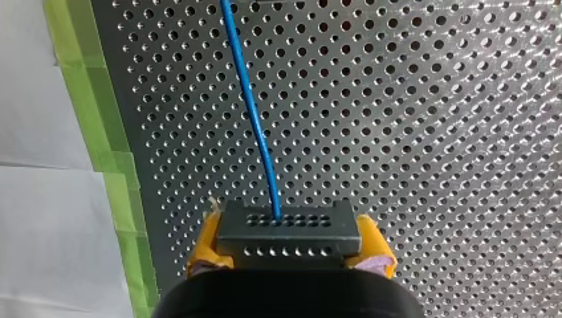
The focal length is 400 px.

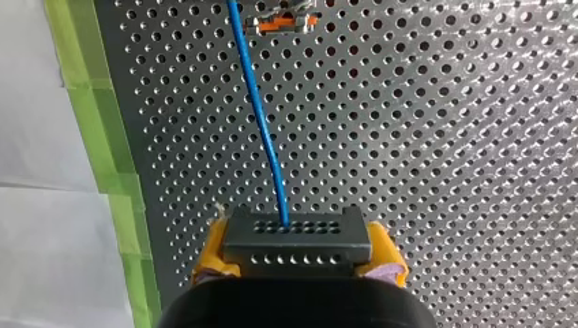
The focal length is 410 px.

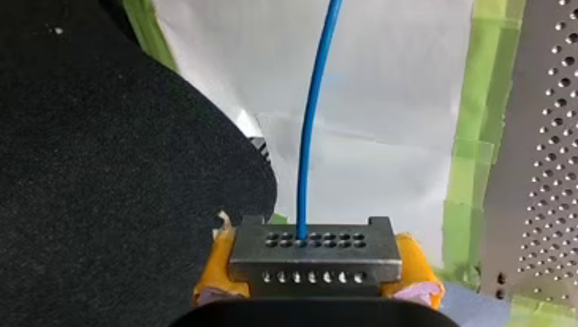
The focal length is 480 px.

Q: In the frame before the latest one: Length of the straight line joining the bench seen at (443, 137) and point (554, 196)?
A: 12.6 centimeters
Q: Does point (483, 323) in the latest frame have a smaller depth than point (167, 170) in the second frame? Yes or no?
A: no
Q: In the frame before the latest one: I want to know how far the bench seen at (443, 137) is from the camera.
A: 39.0 centimeters
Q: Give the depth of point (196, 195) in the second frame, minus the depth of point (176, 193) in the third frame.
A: -14.0 centimeters
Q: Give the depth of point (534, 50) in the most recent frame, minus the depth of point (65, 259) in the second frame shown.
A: -12.4 centimeters
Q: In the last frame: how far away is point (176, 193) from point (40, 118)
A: 16.8 centimeters
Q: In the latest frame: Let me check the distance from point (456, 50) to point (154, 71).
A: 38.7 centimeters
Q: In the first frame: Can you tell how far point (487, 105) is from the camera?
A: 37.1 centimeters
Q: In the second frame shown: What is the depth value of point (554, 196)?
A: 40.3 centimeters
